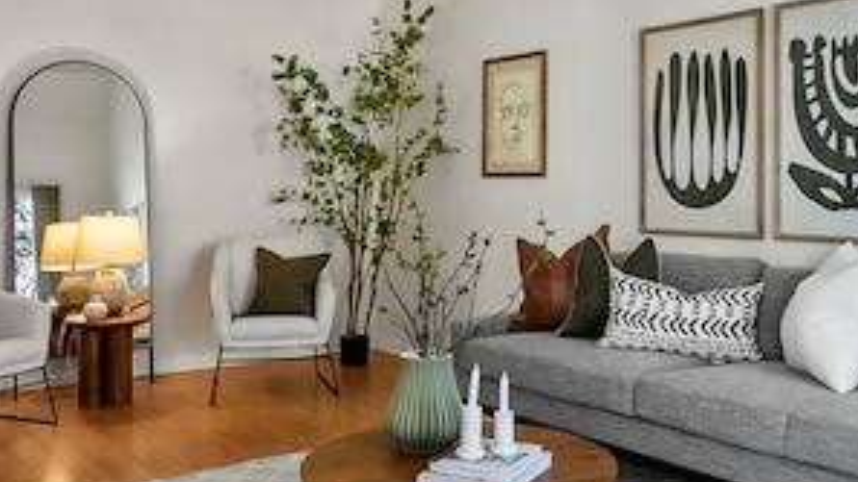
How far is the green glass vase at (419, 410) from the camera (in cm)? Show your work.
Endpoints: (424, 353), (424, 457)
Real size: about 28.8 cm
Size in the image = 457 - 353 = 104 px
Focal length: about 950 px
Depth = focal length * real size / size in the image = 950 * 28.8 / 104 = 263.1 cm
